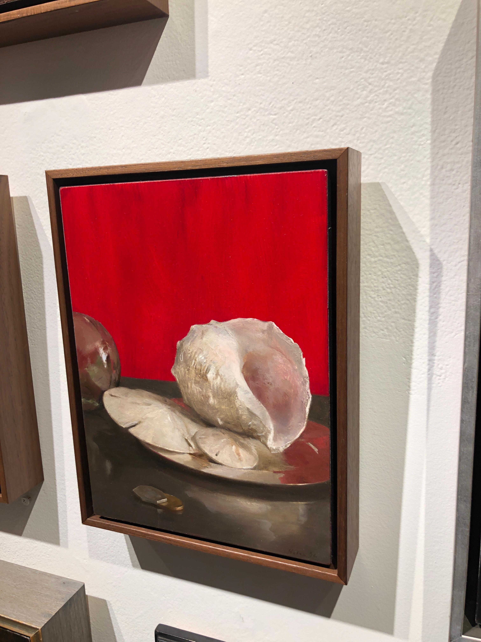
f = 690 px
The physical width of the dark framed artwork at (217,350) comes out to 10.9 inches.
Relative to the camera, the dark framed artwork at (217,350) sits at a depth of 25.6 inches.
